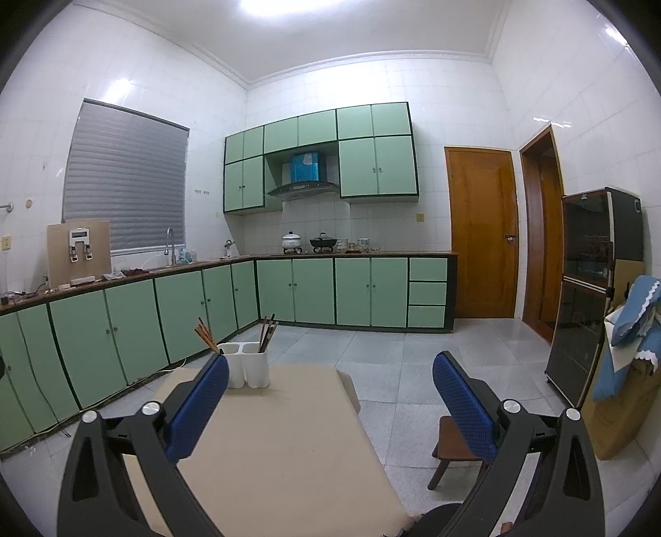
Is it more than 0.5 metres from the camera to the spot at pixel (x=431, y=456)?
Yes.
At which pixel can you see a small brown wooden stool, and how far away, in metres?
(x=458, y=450), 0.6 metres
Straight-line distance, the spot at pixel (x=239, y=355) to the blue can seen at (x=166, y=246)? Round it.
Not in the image.
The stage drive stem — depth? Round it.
Not in frame.
